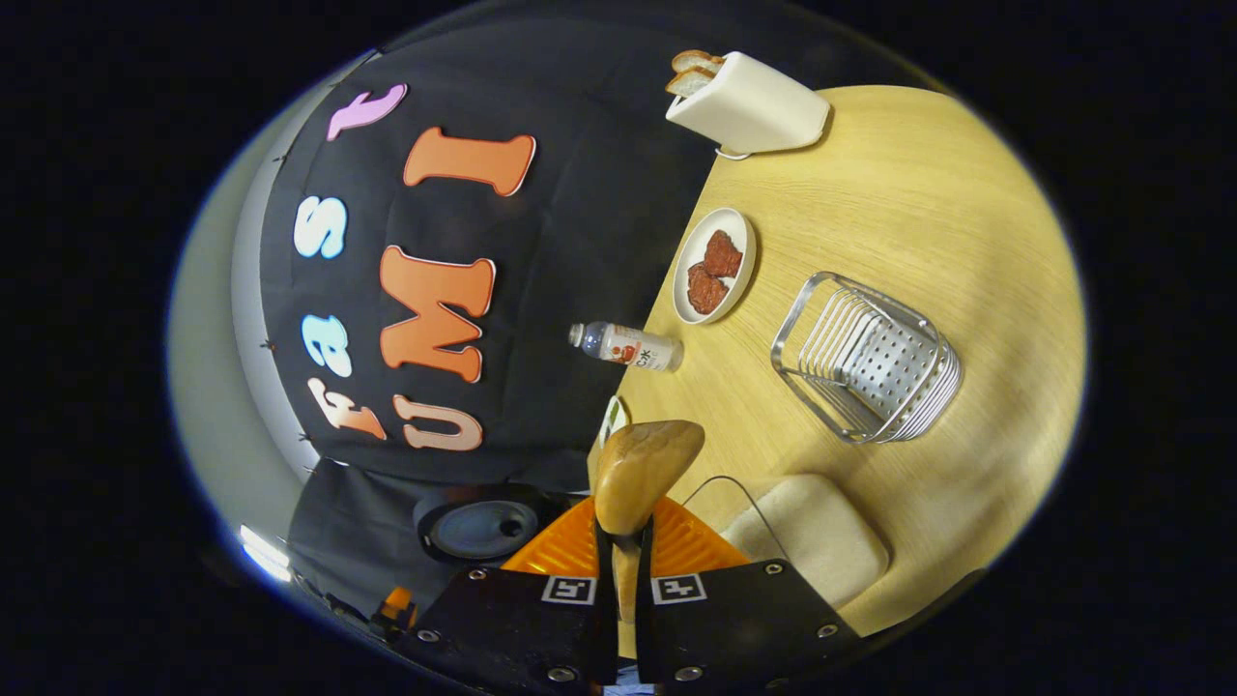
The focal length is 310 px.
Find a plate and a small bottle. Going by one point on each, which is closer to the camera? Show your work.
Plate: at (728, 220), depth ~ 42.2 cm
Small bottle: at (607, 341), depth ~ 48.2 cm
Comparison: 42.2 < 48.2
Closer to the camera: plate
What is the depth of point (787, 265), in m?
0.312
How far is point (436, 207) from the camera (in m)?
0.531
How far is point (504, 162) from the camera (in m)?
0.509
